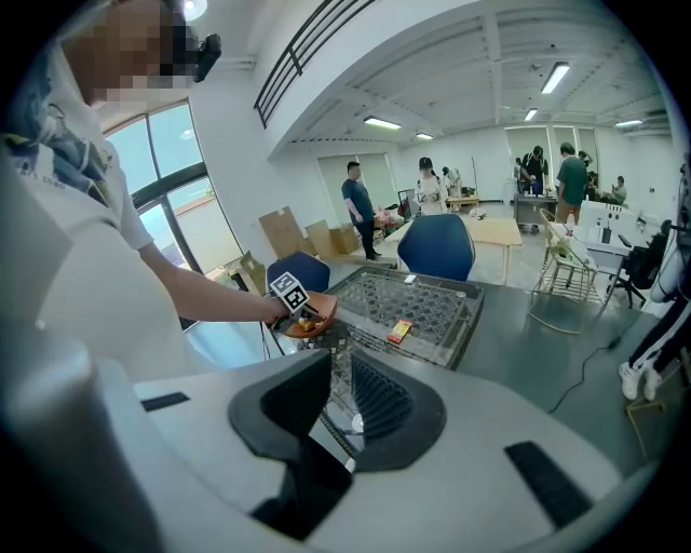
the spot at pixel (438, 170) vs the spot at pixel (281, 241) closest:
spot at pixel (281, 241)
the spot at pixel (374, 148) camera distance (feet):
15.5
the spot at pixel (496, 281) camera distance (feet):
5.0
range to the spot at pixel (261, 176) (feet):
9.6
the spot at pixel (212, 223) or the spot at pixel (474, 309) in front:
spot at pixel (474, 309)
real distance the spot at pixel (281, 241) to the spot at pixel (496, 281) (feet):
11.7
